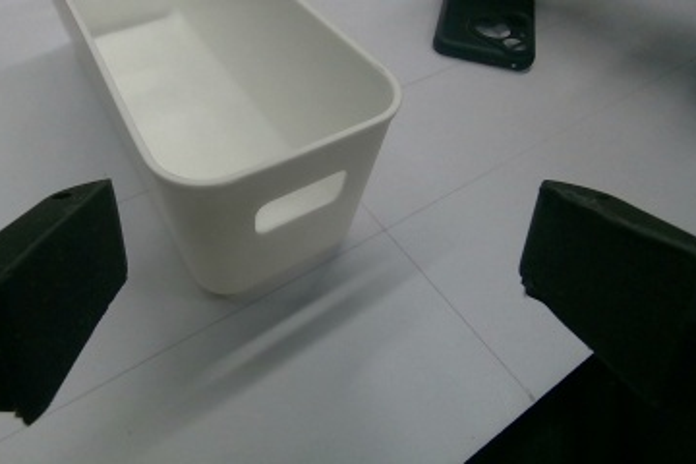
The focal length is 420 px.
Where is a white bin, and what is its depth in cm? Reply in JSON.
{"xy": [254, 101], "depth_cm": 28.4}
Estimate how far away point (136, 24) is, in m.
0.332
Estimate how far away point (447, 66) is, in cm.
32.6
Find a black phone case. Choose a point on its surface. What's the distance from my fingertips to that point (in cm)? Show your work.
Where the fingertips would meet: pixel (314, 213), depth ≈ 10.8 cm
Black phone case: pixel (484, 31), depth ≈ 33.6 cm
Ahead = object depth - fingertip depth = 33.6 - 10.8 = 22.8 cm
Right of the fingertips ≈ 14.7 cm
Down from the fingertips ≈ -15.7 cm
Straight-line distance = √(ahead² + right² + down²) = √(22.8² + 14.7² + (-15.7)²) = 31.3 cm
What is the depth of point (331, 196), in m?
0.184
